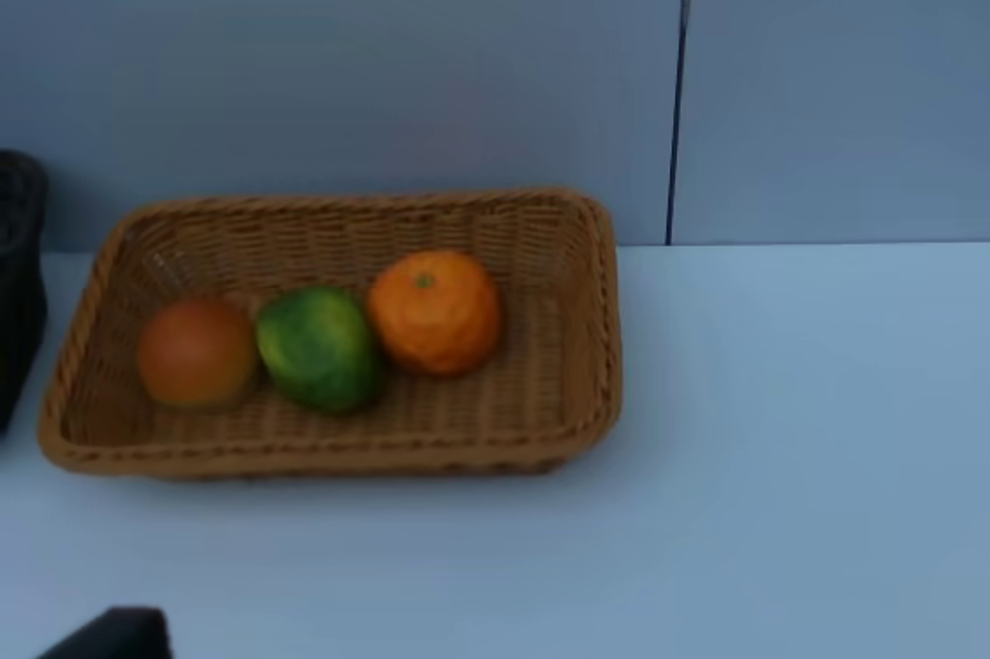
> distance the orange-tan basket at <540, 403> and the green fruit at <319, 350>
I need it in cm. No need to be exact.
13 cm
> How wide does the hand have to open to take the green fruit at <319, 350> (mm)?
57 mm
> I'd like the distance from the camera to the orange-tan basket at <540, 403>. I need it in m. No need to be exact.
0.60 m
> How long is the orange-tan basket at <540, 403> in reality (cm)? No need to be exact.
29 cm
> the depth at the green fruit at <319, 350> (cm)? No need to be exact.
55 cm
